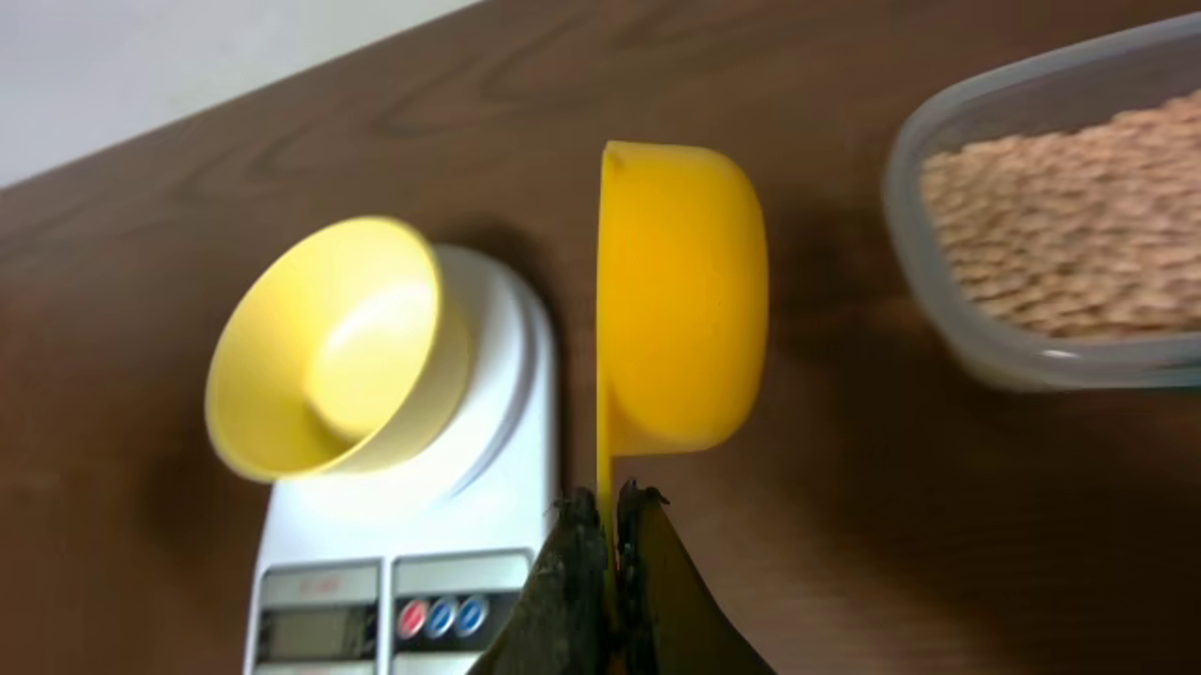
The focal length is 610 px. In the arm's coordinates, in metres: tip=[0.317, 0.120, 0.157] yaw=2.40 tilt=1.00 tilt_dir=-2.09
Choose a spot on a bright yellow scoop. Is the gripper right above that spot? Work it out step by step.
Bright yellow scoop: pixel (682, 252)
Where the gripper would land: (736, 638)
Gap right in the picture ≈ 0.021 m (measured in the arm's xy plane; from this camera angle, the point appears left of the landing spot)
Gap up in the picture ≈ 0.042 m
Picture right, in the arm's axes = (cos(yaw), sin(yaw)) = (cos(2.40), sin(2.40)) = (-0.737, 0.675)
Picture up, in the arm's axes = (-sin(yaw), cos(yaw)) = (-0.675, -0.737)
Move = gap right * picture right + gap up * picture up = 0.021 * (-0.737, 0.675) + 0.042 * (-0.675, -0.737) = (-0.044, -0.017) m
Goal = tip + move = (0.317, 0.120) + (-0.044, -0.017) = (0.273, 0.103) m
Length of the move = sqrt((-0.044)^2 + (-0.017)^2) = 0.047 m
Lined up (within 0.02 m)? 0.047 >= 0.02, so no
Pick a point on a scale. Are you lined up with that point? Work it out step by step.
Scale: pixel (402, 544)
Where the gripper would land: (736, 638)
Gap right in the picture ≈ -0.139 m
Gap up in the picture ≈ 0.038 m
Picture right, in the arm's axes = (cos(yaw), sin(yaw)) = (cos(2.40), sin(2.40)) = (-0.737, 0.675)
Picture up, in the arm's axes = (-sin(yaw), cos(yaw)) = (-0.675, -0.737)
Move = gap right * picture right + gap up * picture up = -0.139 * (-0.737, 0.675) + 0.038 * (-0.675, -0.737) = (0.077, -0.122) m
Goal = tip + move = (0.317, 0.120) + (0.077, -0.122) = (0.394, -0.002) m
Length of the move = sqrt(0.077^2 + (-0.122)^2) = 0.144 m
Lined up (within 0.02 m)? 0.144 >= 0.02, so no
